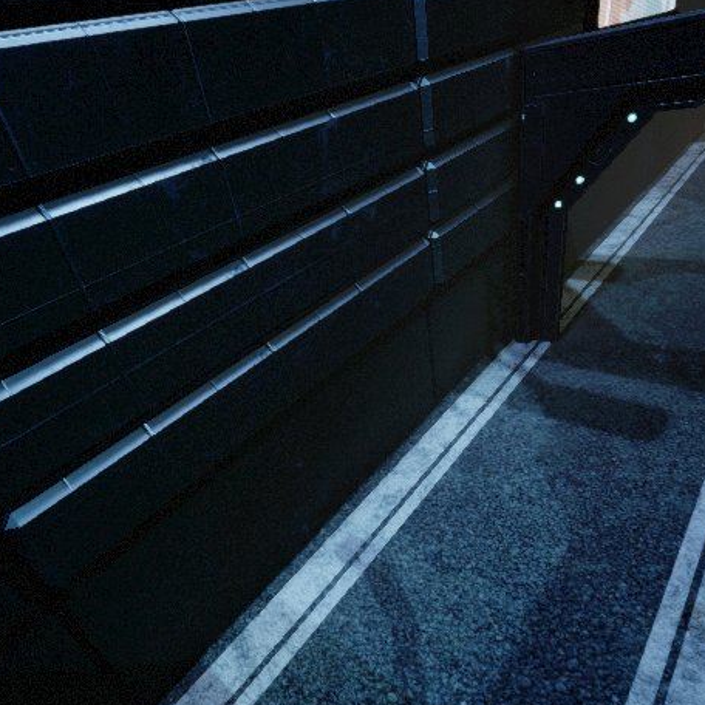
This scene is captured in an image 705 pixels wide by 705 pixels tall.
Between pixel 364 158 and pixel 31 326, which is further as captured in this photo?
pixel 364 158

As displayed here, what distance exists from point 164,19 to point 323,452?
4.76 meters

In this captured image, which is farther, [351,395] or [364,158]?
[351,395]

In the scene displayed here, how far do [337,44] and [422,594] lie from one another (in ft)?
19.4

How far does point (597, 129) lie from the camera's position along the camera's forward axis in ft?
25.2

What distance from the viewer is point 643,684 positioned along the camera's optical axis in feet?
15.5

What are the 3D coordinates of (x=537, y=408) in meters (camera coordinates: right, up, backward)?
(2.95, -0.95, -8.35)

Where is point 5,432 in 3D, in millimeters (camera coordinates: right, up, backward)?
(-2388, -548, -3147)

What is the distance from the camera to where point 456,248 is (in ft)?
25.0

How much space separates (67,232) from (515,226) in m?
8.18

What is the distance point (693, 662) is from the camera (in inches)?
191

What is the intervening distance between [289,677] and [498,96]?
8.09 metres

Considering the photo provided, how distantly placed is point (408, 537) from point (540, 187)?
5.94 m

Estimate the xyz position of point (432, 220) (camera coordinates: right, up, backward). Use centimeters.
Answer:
(105, 179, -704)

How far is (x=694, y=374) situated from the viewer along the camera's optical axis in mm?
8531

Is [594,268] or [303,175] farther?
[594,268]

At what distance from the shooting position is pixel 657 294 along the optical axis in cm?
1096

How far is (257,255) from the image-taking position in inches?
184

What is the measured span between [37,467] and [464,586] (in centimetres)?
472

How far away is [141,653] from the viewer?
467cm

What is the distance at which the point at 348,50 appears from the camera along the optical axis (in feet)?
16.6

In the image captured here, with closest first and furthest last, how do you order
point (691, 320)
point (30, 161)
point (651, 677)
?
1. point (30, 161)
2. point (651, 677)
3. point (691, 320)

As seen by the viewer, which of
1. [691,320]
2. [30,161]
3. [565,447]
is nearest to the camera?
[30,161]
